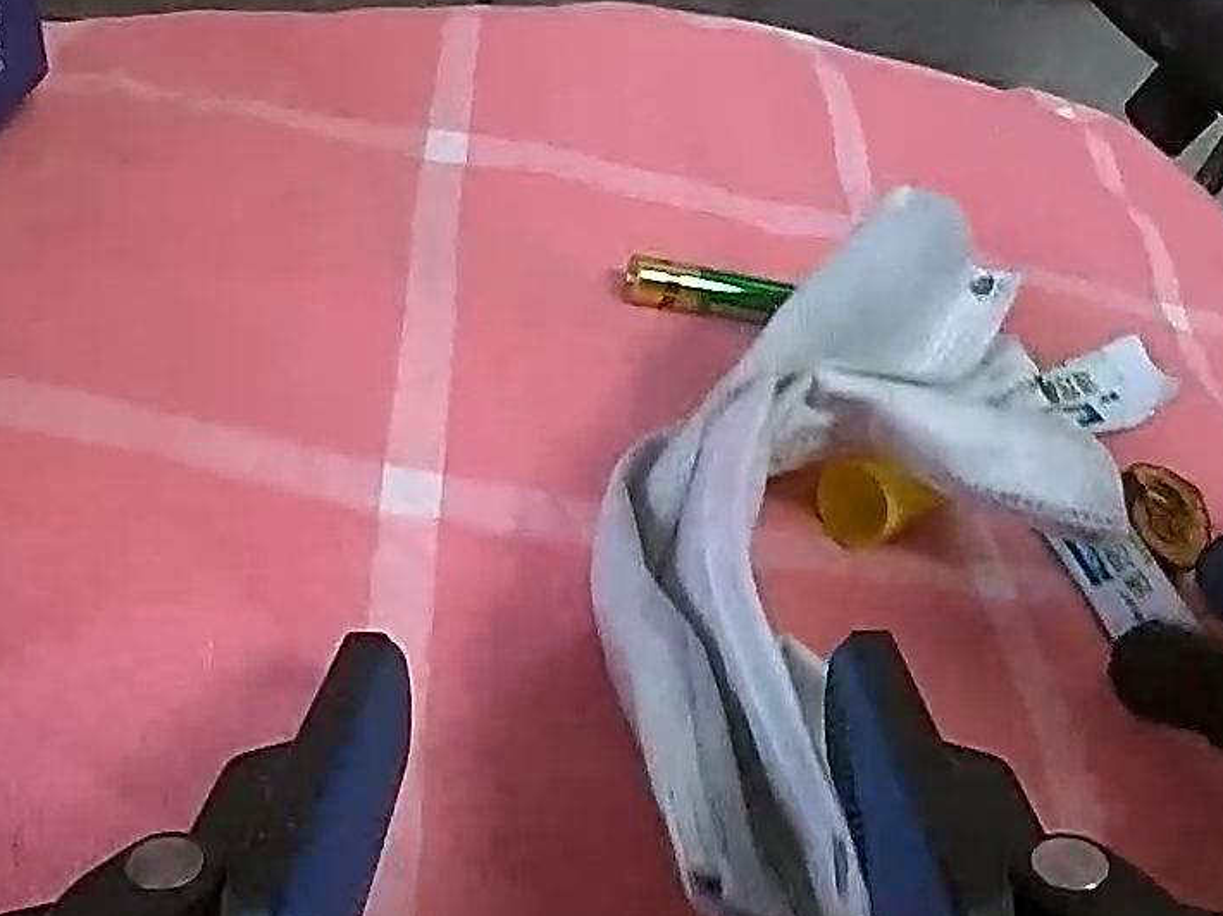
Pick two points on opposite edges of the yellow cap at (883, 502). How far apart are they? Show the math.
Real span: about 2.2 cm
Edges: (815, 502), (943, 502)
Apparent span = 943 - 815 = 128 px
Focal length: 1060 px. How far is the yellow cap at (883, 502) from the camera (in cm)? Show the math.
Distance = focal length * real span / apparent span = 1060 * 2.2 / 128 = 18.2 cm
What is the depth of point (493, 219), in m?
0.217
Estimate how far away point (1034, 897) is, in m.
0.071
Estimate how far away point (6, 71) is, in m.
0.184
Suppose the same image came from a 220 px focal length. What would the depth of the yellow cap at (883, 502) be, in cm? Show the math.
Distance = focal length * real span / apparent span = 220 * 2.2 / 128 = 3.8 cm
